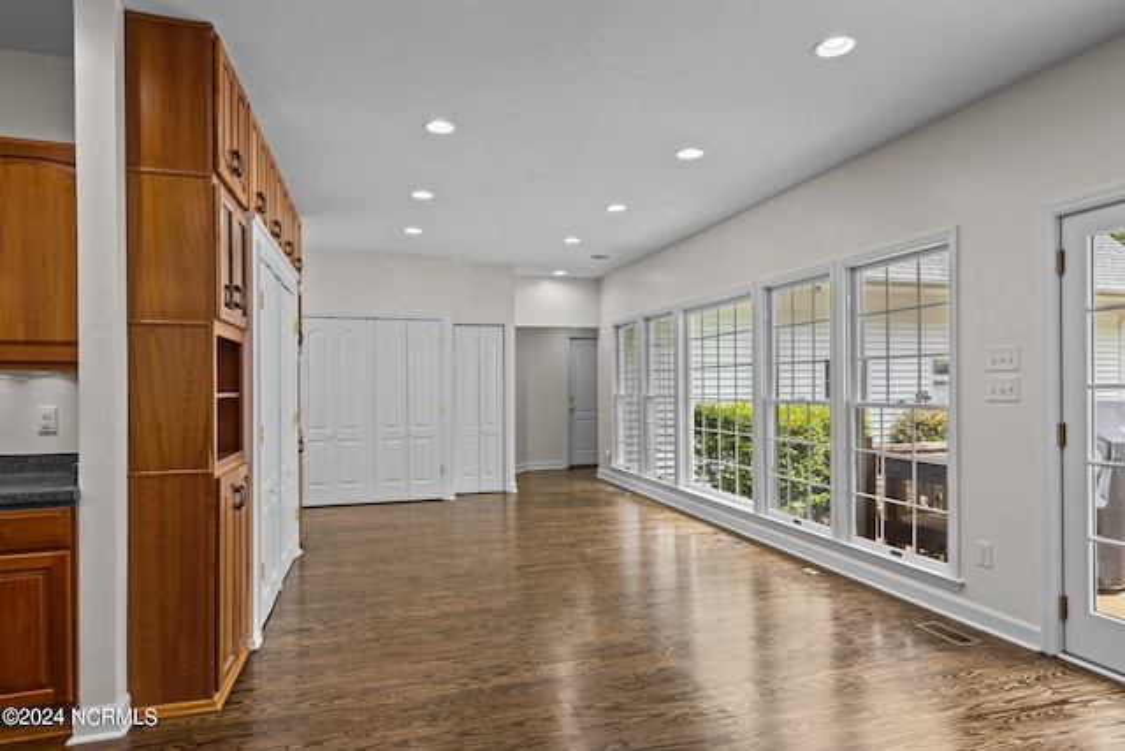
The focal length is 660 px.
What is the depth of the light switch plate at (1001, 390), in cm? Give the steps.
Opposite edges: (986, 389), (1020, 389)
Actual size ≈ 17.2 cm
Size in pixels = 1020 - 986 = 34 px
Depth = focal length × actual size / size in pixels = 660 × 17.2 / 34 = 333.9 cm
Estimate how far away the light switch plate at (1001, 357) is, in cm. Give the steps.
Opposite edges: (985, 359), (1020, 359)
Actual size ≈ 17.4 cm
Size in pixels = 1020 - 985 = 35 px
Depth = focal length × actual size / size in pixels = 660 × 17.4 / 35 = 328.1 cm
